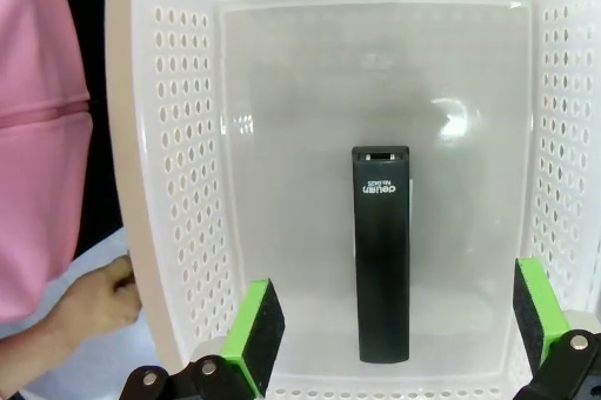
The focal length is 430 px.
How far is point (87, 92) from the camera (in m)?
0.314
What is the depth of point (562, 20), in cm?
19.8
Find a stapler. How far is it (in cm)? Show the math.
Location: (381, 252)
Edges: (355, 254), (409, 254)
Size in the image = 409 − 355 = 54 px
Physical size ≈ 2.8 cm
Depth = focal length × physical size / size in the image = 430 × 2.8 / 54 = 22.3 cm
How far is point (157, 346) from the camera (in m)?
0.291
